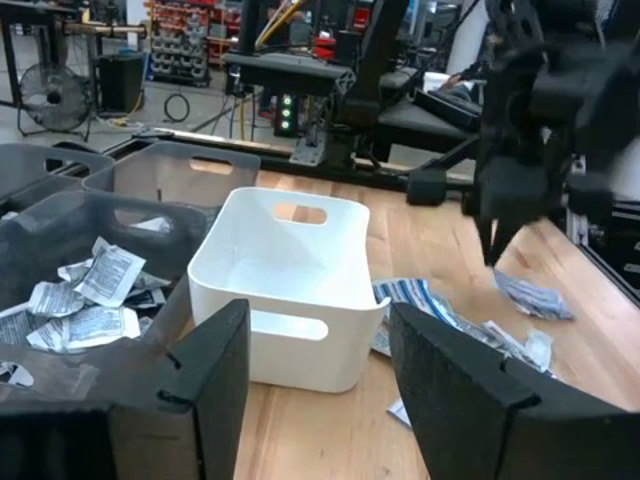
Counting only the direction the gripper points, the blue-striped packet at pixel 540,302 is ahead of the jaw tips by 31.6 cm.
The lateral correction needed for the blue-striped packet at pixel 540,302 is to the right.
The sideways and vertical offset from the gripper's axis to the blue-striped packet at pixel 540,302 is 26.3 cm right and 16.0 cm down.
